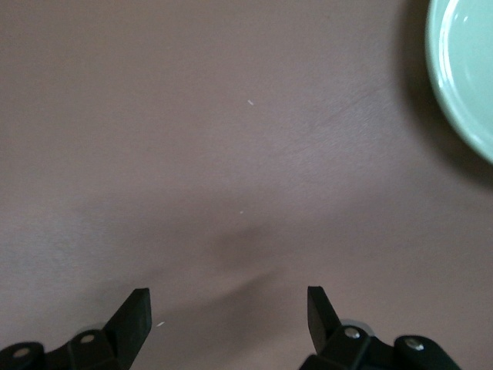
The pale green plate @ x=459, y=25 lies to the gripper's right.
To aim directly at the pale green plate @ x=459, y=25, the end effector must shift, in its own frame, up.
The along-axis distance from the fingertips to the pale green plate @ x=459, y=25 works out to 1.9 in.
